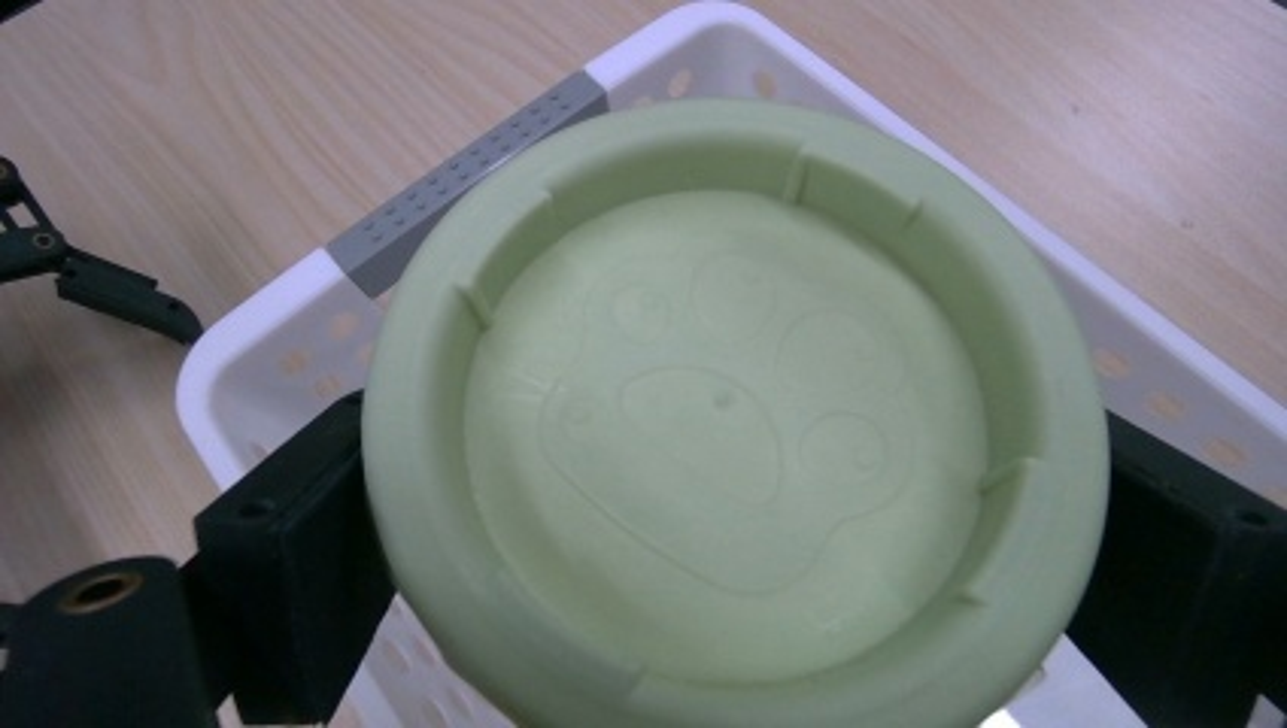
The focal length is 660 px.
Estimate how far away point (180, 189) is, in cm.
25.8
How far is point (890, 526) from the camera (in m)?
0.068
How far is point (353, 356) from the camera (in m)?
0.173
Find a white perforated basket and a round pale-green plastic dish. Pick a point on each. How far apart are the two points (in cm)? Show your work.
White perforated basket: pixel (280, 356), depth ~ 15.6 cm
Round pale-green plastic dish: pixel (736, 447), depth ~ 7.1 cm
Offset in the image plane ~ 9.7 cm
Depth offset = 15.6 - 7.1 = 8.5 cm
Total distance = sqrt(offset in the image plane**2 + depth offset**2) = sqrt(9.7**2 + 8.5**2) = 12.9 cm
